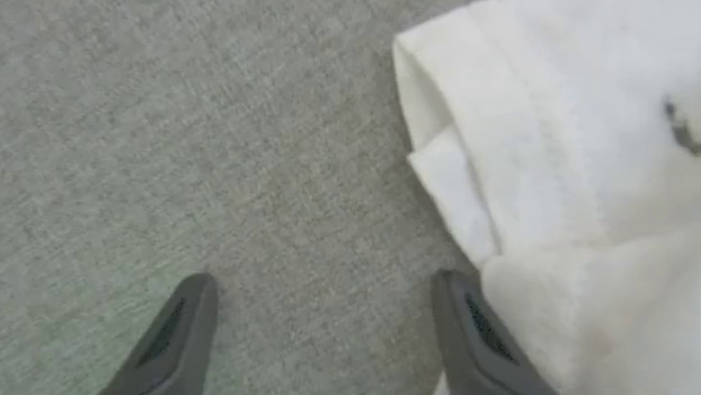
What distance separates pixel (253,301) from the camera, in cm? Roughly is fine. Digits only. 10
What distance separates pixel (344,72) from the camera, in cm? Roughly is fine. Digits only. 11
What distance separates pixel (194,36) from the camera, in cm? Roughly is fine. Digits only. 12
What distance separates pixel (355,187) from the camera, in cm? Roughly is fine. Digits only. 11
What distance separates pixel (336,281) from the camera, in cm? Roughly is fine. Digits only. 10
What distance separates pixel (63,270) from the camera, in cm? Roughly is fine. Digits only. 11
